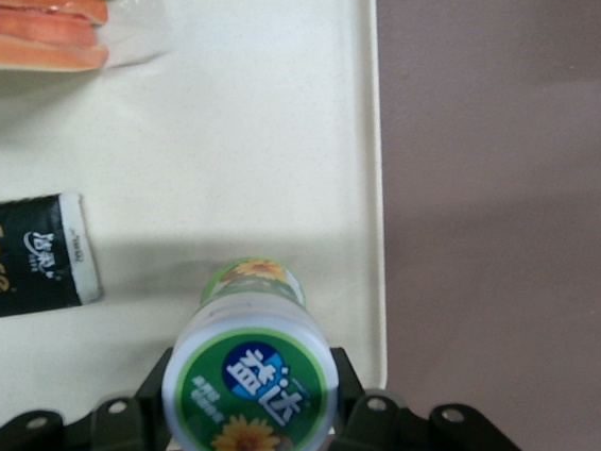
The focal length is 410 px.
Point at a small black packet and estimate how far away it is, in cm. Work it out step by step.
Pixel: (15, 257)
Opposite edges: (6, 204), (21, 313)
Span in the image = sqrt((21 - 6)**2 + (313 - 204)**2) = 110 px
Actual span ~ 5.1 cm
Distance from the camera = focal length * actual span / span in the image = 410 * 5.1 / 110 = 19.0 cm
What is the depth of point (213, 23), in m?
0.20
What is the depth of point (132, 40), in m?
0.20
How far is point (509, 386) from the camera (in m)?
0.24
